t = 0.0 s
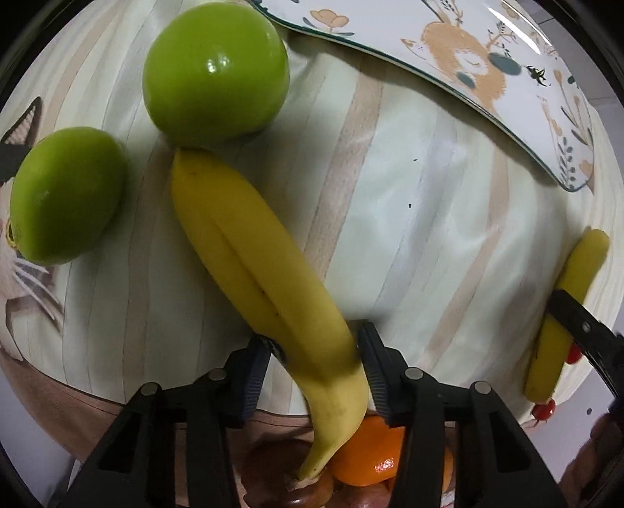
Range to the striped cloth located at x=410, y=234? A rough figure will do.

4 inches

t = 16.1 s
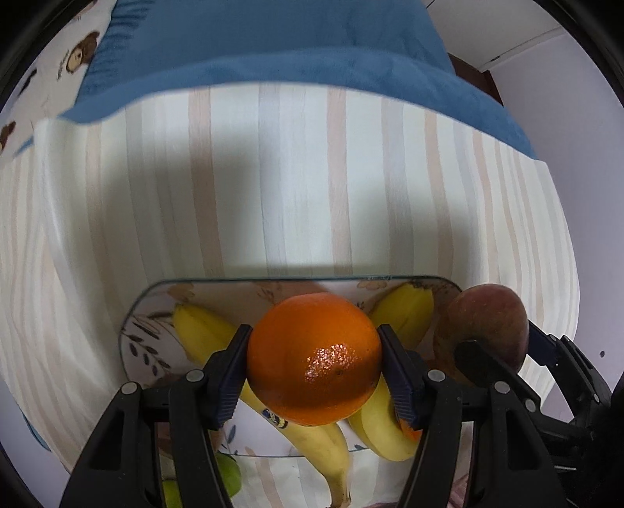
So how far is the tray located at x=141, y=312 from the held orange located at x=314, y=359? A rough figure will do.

5 inches

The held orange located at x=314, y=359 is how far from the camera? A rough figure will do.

3 inches

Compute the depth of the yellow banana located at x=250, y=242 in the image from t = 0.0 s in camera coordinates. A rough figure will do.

3 inches

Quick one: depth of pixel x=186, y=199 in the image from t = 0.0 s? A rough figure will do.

3 inches

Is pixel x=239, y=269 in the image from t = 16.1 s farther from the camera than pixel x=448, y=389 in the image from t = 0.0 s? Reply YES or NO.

YES

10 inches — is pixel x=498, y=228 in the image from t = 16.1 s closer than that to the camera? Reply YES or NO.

YES

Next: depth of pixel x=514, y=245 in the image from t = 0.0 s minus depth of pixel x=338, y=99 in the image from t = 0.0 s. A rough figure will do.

1 inch

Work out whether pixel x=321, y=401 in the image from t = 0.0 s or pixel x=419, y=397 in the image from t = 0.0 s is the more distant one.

pixel x=321, y=401 in the image from t = 0.0 s

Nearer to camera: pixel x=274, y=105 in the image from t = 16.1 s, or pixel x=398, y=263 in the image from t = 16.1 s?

pixel x=274, y=105 in the image from t = 16.1 s

